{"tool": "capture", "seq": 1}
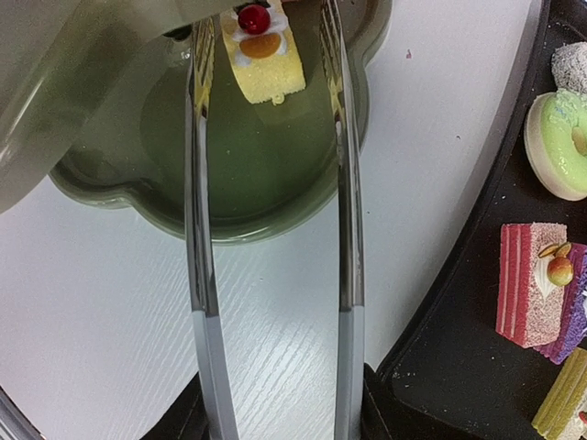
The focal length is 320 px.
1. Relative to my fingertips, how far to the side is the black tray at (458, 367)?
Right: 10.5 centimeters
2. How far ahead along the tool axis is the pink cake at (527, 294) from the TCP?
~3.3 centimeters
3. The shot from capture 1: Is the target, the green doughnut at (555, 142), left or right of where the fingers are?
Right
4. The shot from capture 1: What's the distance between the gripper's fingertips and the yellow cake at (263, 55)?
~14.2 centimeters
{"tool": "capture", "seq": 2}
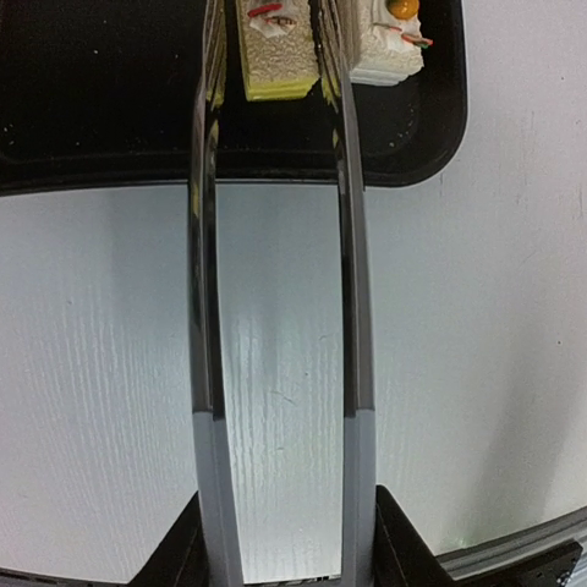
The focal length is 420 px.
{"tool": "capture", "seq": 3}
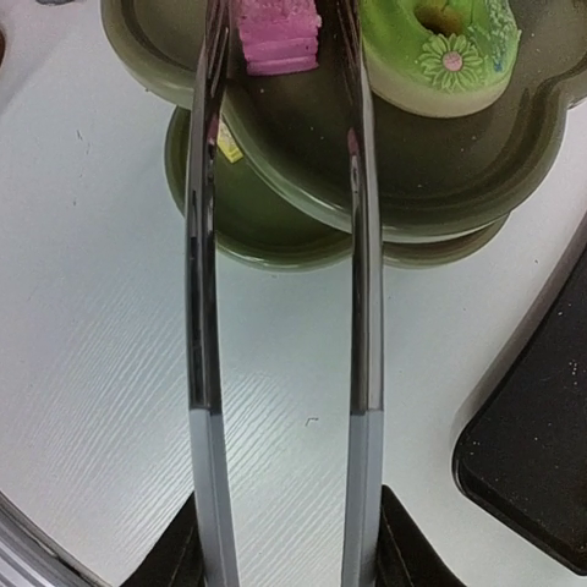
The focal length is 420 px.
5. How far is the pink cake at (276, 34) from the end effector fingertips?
~14.0 centimeters
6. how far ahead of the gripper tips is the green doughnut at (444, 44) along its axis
~8.1 centimeters
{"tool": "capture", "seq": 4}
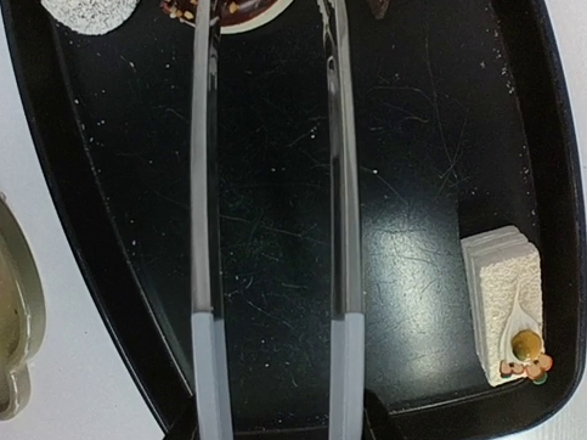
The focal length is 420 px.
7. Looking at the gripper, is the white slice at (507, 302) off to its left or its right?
Right
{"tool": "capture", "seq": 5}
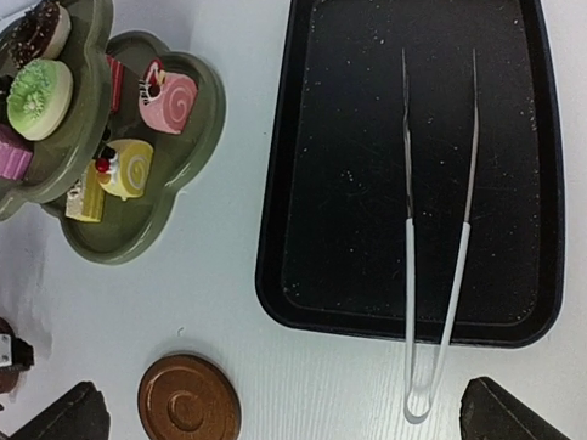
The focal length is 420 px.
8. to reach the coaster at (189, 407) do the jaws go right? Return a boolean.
False
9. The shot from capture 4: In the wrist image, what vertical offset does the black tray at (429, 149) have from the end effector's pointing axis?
Up: 2.9 centimeters
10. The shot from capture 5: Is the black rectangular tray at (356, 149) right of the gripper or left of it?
Right
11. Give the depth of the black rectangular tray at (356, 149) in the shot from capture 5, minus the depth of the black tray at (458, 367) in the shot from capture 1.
19.8 centimeters
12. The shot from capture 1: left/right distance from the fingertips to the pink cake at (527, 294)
Right: 12.3 centimeters
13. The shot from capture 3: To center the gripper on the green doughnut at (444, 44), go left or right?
Right
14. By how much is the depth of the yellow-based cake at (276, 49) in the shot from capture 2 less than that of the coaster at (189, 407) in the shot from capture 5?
21.0 centimeters
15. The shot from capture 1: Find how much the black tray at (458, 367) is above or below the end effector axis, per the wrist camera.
Down: 6.1 centimeters
